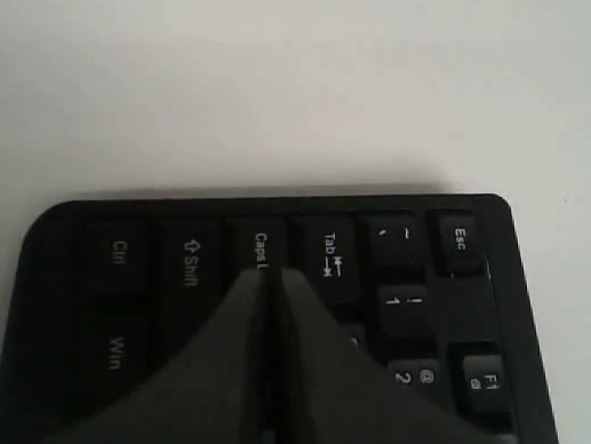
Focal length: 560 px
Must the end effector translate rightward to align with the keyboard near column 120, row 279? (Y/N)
N.
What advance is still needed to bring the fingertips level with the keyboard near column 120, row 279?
Roughly 2.7 centimeters.
